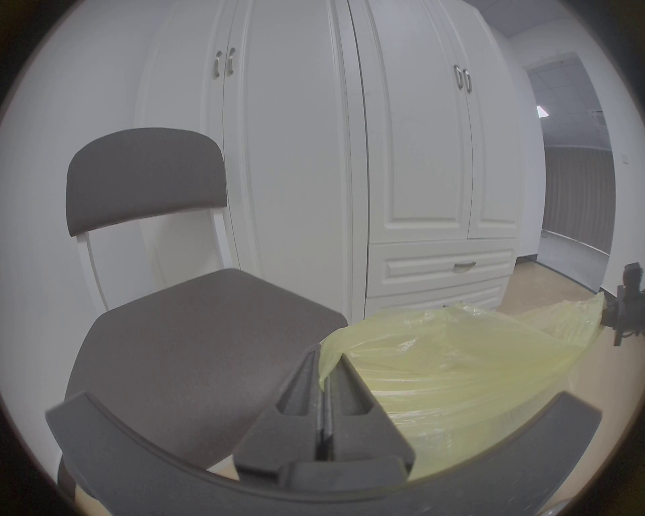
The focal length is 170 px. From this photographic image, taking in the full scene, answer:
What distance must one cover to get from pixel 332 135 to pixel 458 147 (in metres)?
0.420

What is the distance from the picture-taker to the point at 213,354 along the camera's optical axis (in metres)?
0.150

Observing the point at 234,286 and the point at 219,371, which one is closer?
the point at 219,371

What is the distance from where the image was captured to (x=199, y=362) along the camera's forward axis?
0.451 feet

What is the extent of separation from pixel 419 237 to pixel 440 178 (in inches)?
7.95

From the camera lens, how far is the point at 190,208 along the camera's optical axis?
334 mm

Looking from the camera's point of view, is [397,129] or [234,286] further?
[397,129]

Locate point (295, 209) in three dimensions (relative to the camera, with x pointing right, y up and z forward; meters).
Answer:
(-0.075, 0.135, 0.470)

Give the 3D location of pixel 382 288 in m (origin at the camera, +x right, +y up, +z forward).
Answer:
(0.200, -0.100, 0.563)

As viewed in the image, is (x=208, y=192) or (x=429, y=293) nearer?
(x=208, y=192)

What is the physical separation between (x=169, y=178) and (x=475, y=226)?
3.033 ft

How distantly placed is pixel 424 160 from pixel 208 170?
1.941 ft

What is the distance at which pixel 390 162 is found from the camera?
43.6 centimetres

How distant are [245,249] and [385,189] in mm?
448

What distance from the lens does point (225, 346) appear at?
0.537 ft

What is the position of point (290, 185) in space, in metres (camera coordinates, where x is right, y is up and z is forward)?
(-0.087, 0.197, 0.448)

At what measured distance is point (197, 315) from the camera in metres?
0.215

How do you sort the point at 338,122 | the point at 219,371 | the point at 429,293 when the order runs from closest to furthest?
the point at 219,371
the point at 338,122
the point at 429,293

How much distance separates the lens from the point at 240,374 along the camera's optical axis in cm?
13.1

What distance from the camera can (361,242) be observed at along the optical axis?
511 millimetres

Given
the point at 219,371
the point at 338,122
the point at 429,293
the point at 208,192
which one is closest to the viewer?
the point at 219,371

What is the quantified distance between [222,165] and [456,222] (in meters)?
0.736

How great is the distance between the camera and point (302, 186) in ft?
1.476
